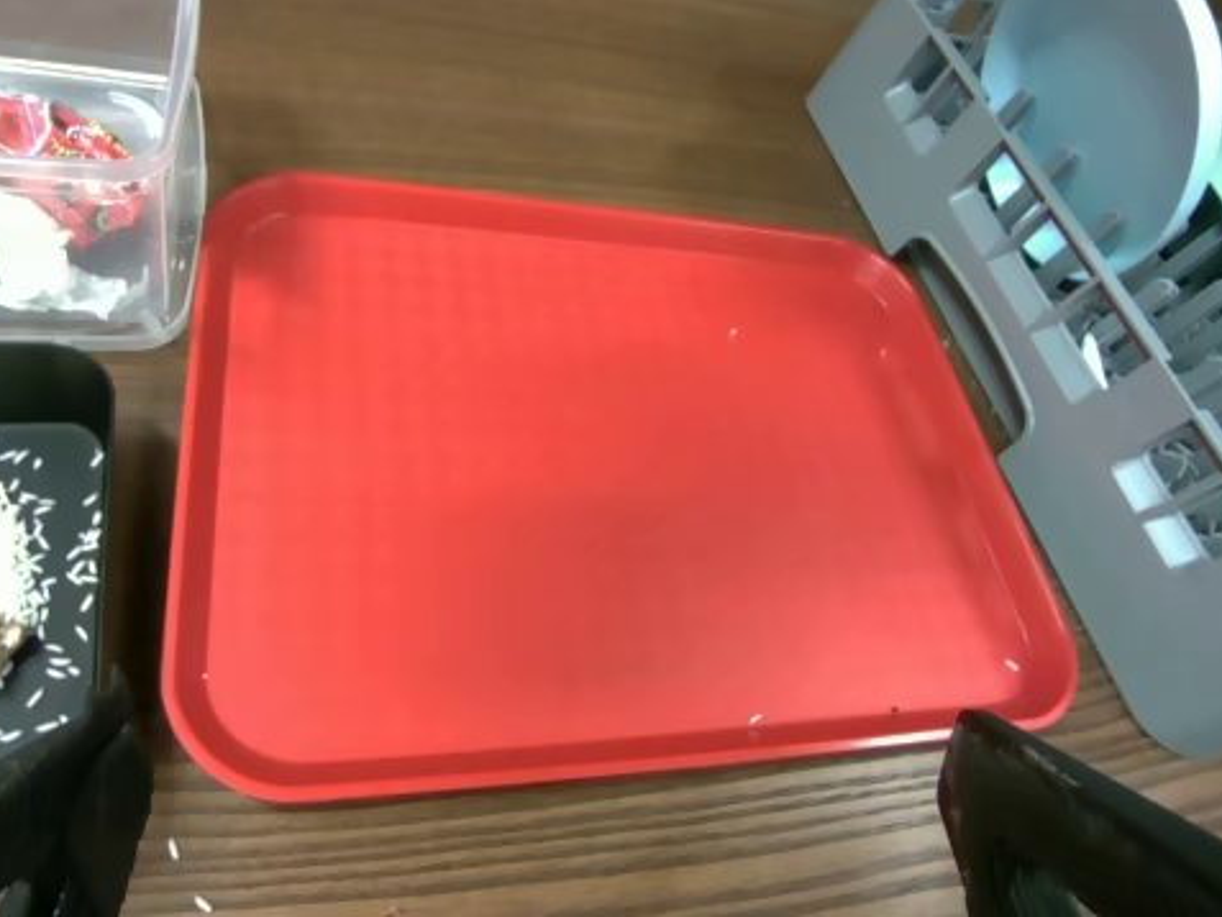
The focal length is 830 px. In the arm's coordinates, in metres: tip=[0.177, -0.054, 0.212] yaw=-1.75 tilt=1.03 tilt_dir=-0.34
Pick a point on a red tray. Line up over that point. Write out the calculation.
Red tray: pixel (603, 534)
Where the gripper would land: (367, 892)
Offset right in the image ~ 0.087 m
Offset up in the image ~ 0.147 m
Image right, in the arm's axes = (cos(yaw), sin(yaw)) = (cos(-1.75), sin(-1.75)) = (-0.178, -0.984)
Image up, in the arm's axes = (-sin(yaw), cos(yaw)) = (0.984, -0.178)
Move = offset right * image right + offset up * image up = 0.087 * (-0.178, -0.984) + 0.147 * (0.984, -0.178) = (0.129, -0.112) m
Goal = tip + move = (0.177, -0.054) + (0.129, -0.112) = (0.306, -0.166) m
Distance to move = sqrt(0.129**2 + (-0.112)**2) = 0.171 m
Lined up to begin with (within 0.02 m)? 0.171 >= 0.02, so no
